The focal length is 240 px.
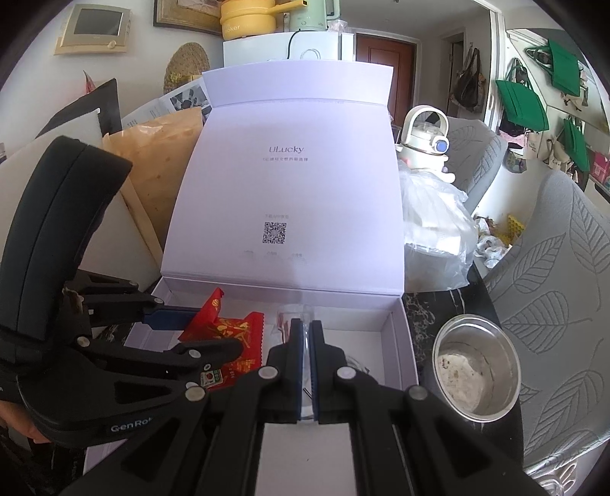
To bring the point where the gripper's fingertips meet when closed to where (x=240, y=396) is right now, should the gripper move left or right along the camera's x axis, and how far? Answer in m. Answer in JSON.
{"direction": "left", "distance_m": 0.021}

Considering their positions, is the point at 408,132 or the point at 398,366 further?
the point at 408,132

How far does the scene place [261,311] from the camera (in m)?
0.215

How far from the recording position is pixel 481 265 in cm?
139.4

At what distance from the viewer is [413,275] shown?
0.221m

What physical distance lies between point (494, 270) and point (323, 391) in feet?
1.461

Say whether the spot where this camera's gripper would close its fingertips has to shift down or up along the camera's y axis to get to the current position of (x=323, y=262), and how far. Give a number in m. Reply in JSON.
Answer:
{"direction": "up", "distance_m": 0.038}

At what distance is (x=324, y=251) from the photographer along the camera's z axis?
19.3 centimetres

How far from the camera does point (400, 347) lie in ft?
0.540

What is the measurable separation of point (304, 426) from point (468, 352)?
0.172m

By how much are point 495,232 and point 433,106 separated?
199.5 centimetres

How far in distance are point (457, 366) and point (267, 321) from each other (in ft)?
0.654

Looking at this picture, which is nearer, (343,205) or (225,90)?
(343,205)

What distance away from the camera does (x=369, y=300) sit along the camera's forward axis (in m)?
0.190

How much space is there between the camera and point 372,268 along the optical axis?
0.617 feet

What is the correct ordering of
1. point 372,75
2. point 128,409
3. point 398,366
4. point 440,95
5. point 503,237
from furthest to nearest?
point 440,95
point 503,237
point 372,75
point 398,366
point 128,409

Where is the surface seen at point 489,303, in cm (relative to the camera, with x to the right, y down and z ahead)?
(25.6, 5.3, 24.4)

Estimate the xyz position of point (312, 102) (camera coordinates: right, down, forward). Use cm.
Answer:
(1.1, -19.2, 23.1)

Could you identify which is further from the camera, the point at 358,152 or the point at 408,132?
the point at 408,132

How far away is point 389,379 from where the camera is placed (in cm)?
17.2

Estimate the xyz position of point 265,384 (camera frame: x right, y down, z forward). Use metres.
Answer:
(-0.013, 0.040, 0.070)

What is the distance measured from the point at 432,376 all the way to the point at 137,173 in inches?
14.13

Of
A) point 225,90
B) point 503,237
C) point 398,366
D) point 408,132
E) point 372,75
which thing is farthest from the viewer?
point 503,237

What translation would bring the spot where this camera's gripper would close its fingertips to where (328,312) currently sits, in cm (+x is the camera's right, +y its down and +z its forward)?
(2.1, 0.7, 7.7)

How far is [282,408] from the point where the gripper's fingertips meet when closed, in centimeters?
6.5

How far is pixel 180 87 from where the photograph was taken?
379 mm

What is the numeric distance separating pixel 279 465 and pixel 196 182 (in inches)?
10.71
